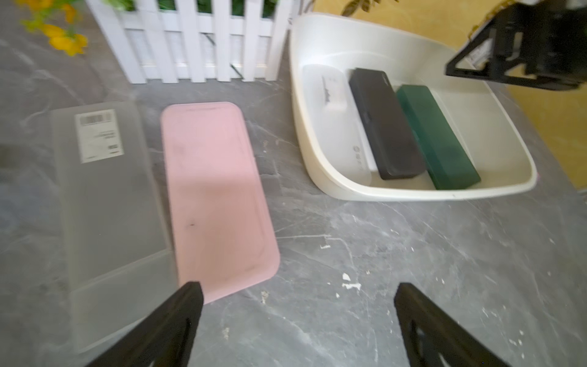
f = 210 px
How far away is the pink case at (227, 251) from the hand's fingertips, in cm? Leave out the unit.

11.7

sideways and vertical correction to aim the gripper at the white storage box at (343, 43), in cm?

right by 8.2 / up by 12.1

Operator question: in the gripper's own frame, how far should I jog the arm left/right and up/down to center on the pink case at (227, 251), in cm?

left by 6.4 / down by 5.6

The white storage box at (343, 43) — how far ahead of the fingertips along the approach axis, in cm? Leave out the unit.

34.4

